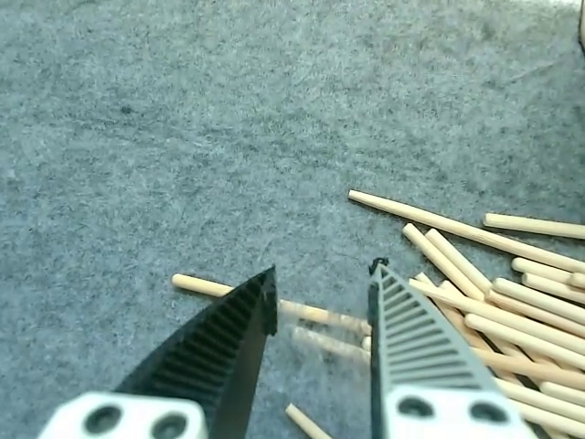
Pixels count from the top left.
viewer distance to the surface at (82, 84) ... 8.0 inches
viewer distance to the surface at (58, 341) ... 7.2 inches
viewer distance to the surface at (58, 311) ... 7.3 inches
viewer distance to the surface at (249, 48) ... 7.9 inches
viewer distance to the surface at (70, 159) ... 7.7 inches
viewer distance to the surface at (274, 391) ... 6.8 inches
